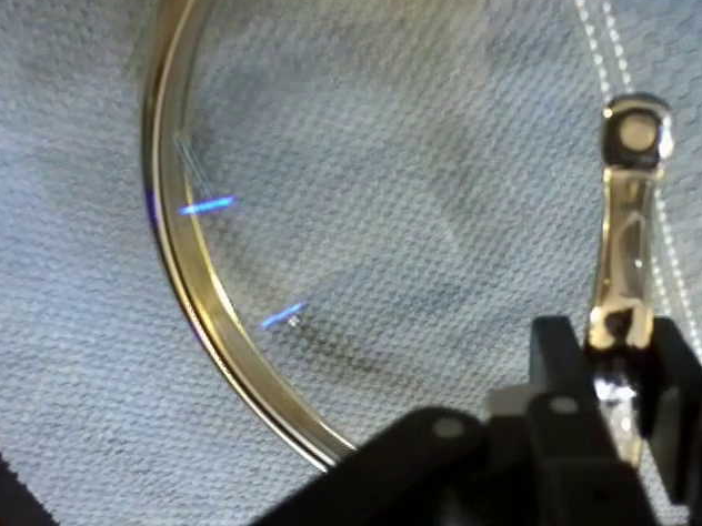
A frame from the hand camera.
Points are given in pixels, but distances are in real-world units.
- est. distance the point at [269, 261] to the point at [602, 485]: 0.236 m
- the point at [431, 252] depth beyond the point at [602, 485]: 0.229 m
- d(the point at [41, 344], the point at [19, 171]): 0.067 m
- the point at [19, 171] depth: 0.303 m
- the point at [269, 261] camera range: 0.322 m
